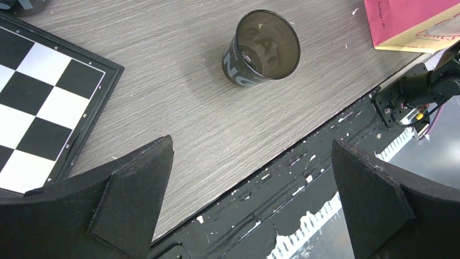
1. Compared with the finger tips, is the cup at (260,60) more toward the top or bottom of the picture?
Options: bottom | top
top
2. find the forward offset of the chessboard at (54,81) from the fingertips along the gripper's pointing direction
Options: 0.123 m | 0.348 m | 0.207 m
0.123 m
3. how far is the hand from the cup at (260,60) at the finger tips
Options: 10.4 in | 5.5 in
10.4 in
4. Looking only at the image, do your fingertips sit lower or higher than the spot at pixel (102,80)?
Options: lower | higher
lower
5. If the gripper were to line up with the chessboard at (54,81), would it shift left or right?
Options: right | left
left
